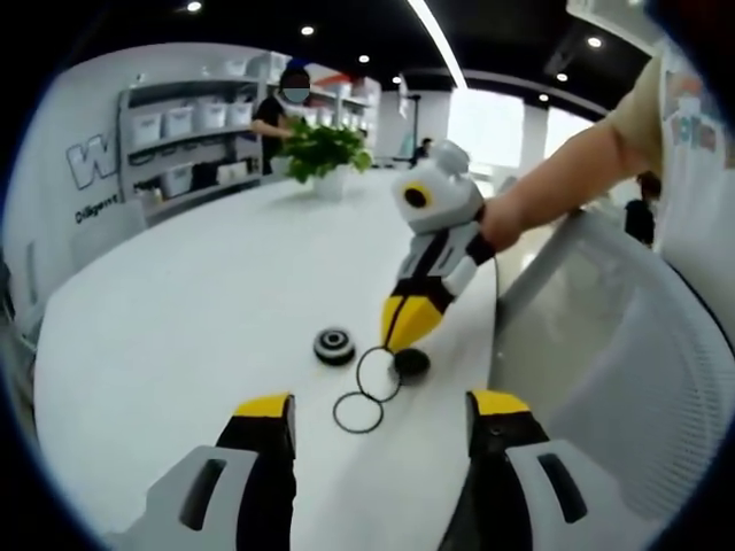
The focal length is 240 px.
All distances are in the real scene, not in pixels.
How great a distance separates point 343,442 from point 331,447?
0.037 ft

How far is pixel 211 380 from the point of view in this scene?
0.20m

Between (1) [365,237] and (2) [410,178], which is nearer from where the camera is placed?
(2) [410,178]

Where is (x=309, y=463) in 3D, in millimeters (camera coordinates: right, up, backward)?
(-52, -142, -149)

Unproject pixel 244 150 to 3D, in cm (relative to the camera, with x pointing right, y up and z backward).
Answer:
(-152.9, 152.8, -223.2)

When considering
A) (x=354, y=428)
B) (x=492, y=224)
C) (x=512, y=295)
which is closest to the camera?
(x=354, y=428)

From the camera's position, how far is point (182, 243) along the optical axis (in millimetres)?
518

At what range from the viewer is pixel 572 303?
213 mm

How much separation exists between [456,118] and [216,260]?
5.17 meters

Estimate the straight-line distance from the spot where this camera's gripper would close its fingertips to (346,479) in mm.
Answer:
98

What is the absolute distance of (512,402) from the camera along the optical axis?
8.6 centimetres

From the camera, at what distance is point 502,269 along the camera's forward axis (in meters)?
0.43

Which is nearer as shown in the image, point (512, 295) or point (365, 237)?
point (512, 295)

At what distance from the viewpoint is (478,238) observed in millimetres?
195

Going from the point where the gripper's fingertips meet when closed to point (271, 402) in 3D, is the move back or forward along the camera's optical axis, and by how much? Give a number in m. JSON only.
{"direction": "back", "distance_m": 0.024}

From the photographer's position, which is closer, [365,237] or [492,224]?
[492,224]

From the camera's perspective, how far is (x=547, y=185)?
8.52 inches

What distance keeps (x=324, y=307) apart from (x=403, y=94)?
6.830 feet

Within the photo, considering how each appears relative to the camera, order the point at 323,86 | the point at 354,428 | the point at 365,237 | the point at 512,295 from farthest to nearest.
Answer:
the point at 323,86 → the point at 365,237 → the point at 512,295 → the point at 354,428

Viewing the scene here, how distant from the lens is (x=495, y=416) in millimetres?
79

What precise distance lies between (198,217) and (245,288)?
2.194 feet

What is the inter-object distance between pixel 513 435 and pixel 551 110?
5.67 metres

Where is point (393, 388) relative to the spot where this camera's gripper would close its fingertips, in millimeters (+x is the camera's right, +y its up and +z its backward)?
(13, -43, -103)

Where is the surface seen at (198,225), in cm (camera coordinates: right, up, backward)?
(-59.5, 19.1, -64.3)

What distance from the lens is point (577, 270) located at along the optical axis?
8.73 inches

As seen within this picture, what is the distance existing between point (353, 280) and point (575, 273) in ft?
1.04

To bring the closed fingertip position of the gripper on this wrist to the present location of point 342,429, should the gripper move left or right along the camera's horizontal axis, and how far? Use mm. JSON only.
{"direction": "left", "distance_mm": 32}
